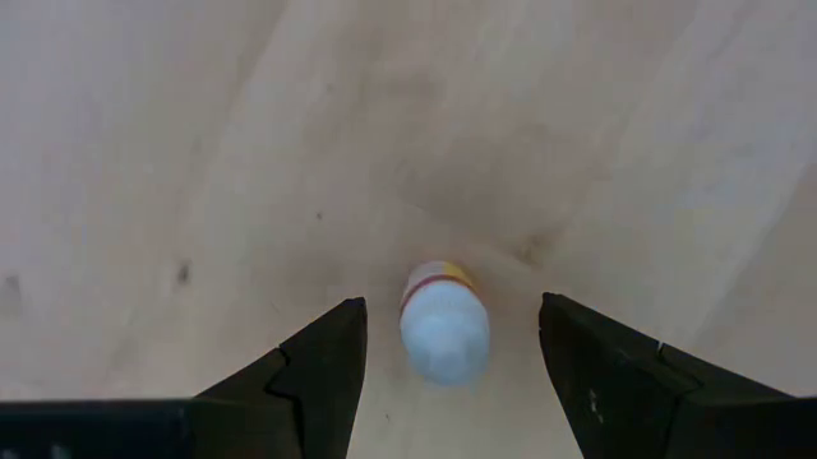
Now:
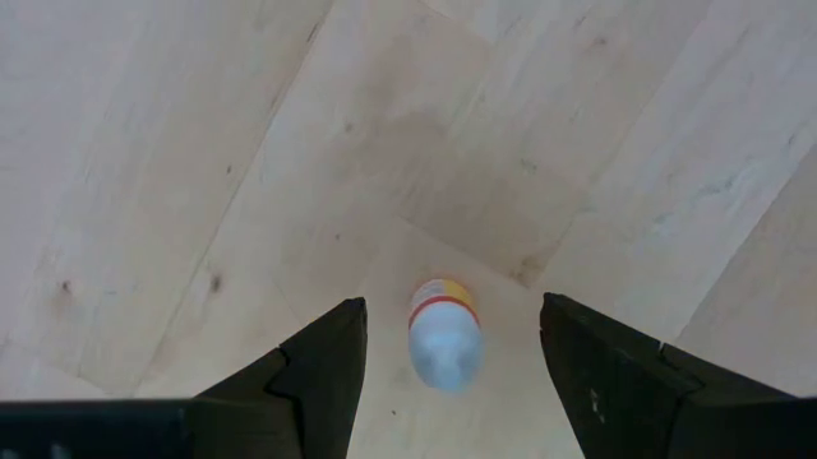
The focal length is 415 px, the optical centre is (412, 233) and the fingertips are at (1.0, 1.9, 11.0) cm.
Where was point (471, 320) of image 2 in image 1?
[475, 303]
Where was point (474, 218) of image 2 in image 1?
[473, 192]
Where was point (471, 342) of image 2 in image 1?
[475, 328]
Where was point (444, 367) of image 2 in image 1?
[445, 356]
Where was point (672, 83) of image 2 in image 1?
[687, 38]
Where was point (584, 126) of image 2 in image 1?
[591, 87]
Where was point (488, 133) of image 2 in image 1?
[485, 96]
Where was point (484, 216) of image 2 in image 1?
[484, 189]
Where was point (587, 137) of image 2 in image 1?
[595, 99]
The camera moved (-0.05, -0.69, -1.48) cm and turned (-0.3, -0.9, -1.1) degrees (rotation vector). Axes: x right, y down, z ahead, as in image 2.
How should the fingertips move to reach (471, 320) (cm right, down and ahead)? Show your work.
Same point in image 1: (475, 303)
Lens distortion: small
Without the rotation = (475, 303) rotated by (0.3, 0.9, 1.1) degrees = (480, 302)
Disparity in y = 302 − 320 = -18 px
Pixels from centre = 302 − 233 = 69 px
Depth = (focal length × move down − pixels from centre × move ahead) / disparity = (415 × (-0.69) − 69 × (-1.48)) / (-18) = (-286.35 − (-102.12)) / (-18) = -184.23 / (-18) = 10.2 cm
Right of the camera = (x − centre x) × depth / focal length = (471 − 412) × 10.2 / 415 = 1.5 cm
Down from the camera = (y − centre y) × depth / focal length = (320 − 233) × 10.2 / 415 = 2.1 cm
From the fingertips = (right, down, depth) − fingertips = (1.5, 2.1, 10.2) − (1.0, 1.9, 11.0) = (0.5, 0.2, -0.8) cm
Between the fingers? yes
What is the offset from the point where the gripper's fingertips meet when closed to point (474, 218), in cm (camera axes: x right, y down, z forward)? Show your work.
Same point in image 1: (473, 192)
Lens distortion: small
Without the rotation = (473, 192) rotated by (0.3, 0.9, 1.1) degrees = (481, 191)
Disparity in y = 191 − 218 = -27 px
Pixels from centre = 191 − 233 = -42 px
Depth = (focal length × move down − pixels from centre × move ahead) / disparity = (415 × (-0.69) − (-42) × (-1.48)) / (-27) = (-286.35 − 62.16) / (-27) = -348.51 / (-27) = 12.9 cm
Right of the camera = (x − centre x) × depth / focal length = (474 − 412) × 12.9 / 415 = 1.9 cm
Down from the camera = (y − centre y) × depth / focal length = (218 − 233) × 12.9 / 415 = -0.5 cm
From the fingertips = (right, down, depth) − fingertips = (1.9, -0.5, 12.9) − (1.0, 1.9, 11.0) = (0.9, -2.4, 1.9) cm
Between the fingers? no
